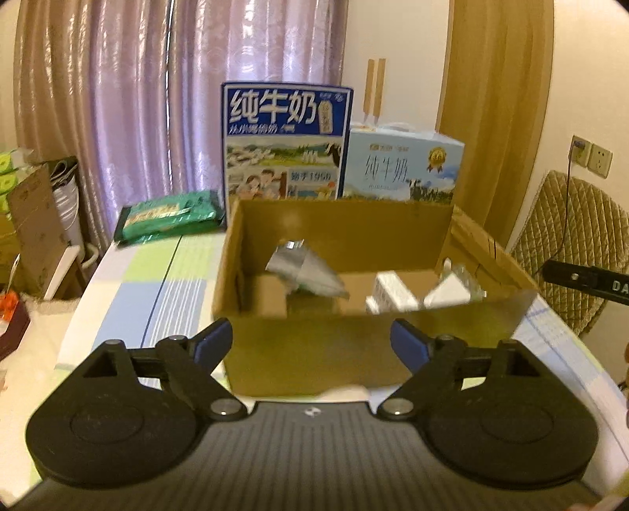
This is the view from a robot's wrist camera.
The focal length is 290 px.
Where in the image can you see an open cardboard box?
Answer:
<314, 349>
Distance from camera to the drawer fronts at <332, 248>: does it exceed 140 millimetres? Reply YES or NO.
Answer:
No drawer fronts visible.
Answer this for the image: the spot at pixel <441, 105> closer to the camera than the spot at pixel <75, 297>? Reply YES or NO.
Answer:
YES.
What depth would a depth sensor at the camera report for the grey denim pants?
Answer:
Not in view.
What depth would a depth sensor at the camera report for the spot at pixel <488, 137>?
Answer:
Roughly 716 millimetres.
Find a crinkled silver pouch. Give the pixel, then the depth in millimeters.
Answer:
<304, 271>, 283 millimetres
